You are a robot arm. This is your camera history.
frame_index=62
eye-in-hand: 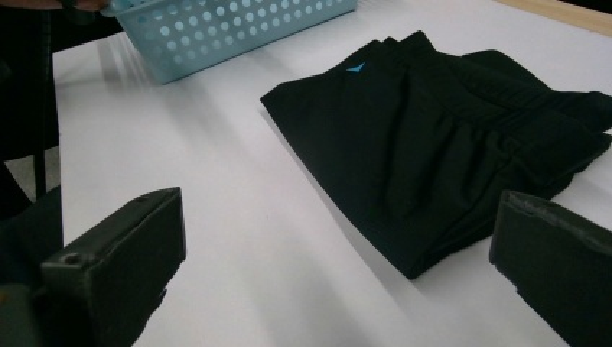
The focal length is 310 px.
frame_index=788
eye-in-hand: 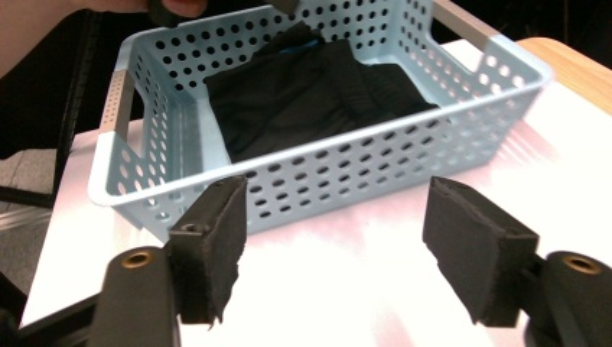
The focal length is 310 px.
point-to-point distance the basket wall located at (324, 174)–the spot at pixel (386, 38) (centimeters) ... 23.9
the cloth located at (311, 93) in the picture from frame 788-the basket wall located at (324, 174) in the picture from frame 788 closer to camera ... basket wall
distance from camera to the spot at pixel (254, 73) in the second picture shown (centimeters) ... 32.5
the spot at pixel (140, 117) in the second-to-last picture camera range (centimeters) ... 31.3
